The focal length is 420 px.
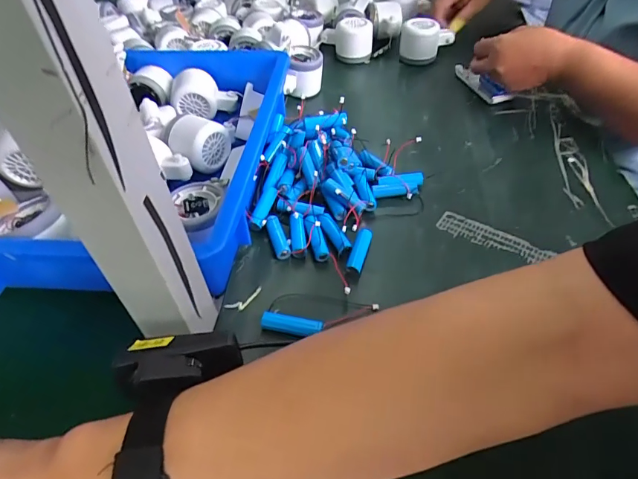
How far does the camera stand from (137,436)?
199mm

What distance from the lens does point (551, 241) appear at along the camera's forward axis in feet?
1.322

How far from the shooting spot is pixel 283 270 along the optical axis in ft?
1.278

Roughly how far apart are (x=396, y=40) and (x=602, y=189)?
42.0 centimetres

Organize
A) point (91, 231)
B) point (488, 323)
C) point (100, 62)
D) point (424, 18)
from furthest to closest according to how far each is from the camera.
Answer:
point (424, 18), point (91, 231), point (488, 323), point (100, 62)

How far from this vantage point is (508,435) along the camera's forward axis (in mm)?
205

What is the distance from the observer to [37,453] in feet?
0.668

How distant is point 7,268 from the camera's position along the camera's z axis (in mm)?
340

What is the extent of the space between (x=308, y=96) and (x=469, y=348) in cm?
50.8

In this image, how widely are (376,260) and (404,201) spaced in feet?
0.315

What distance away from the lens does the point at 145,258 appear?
0.236 m

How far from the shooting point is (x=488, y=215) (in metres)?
0.430

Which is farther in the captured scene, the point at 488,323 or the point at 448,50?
the point at 448,50

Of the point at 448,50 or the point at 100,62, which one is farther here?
the point at 448,50

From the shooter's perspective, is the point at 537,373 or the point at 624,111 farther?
the point at 624,111

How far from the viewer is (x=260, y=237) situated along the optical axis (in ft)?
1.349

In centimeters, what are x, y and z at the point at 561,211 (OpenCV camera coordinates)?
(24.8, -2.9, 43.1)

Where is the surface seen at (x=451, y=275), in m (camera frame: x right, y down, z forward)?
(0.118, 0.032, 0.376)

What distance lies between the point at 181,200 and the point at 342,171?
0.169 meters

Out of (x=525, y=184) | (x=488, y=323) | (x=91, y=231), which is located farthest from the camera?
(x=525, y=184)

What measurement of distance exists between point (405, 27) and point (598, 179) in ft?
1.224

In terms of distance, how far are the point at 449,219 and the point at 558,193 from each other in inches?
4.99

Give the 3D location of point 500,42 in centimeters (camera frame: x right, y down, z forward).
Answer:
(22.1, -24.1, 51.4)
